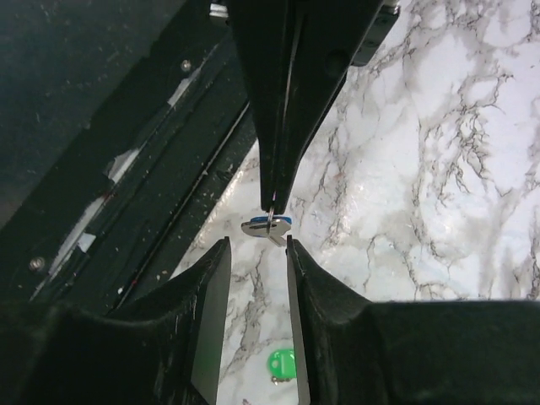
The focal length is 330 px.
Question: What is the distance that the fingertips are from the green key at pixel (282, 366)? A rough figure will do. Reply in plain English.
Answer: The distance separating the green key at pixel (282, 366) from the fingertips is 17 cm.

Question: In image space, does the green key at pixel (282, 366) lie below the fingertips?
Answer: Yes.

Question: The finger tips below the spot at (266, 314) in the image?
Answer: No.

